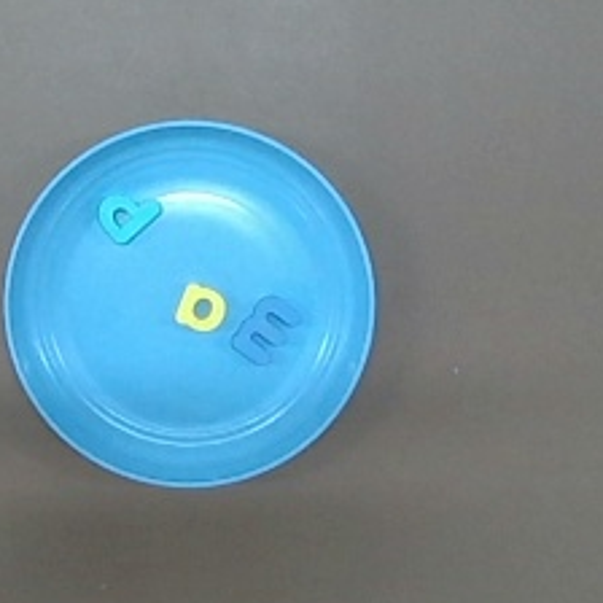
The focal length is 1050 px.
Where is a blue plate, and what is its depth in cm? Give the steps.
Position in the image: (138, 410)
Opposite edges: (4, 305), (375, 305)
Size in the image = 375 - 4 = 371 px
Actual size ≈ 19.8 cm
Depth = focal length * actual size / size in the image = 1050 * 19.8 / 371 = 56.0 cm
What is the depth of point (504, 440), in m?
0.589
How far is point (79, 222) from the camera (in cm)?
56.5
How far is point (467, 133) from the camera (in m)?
0.574
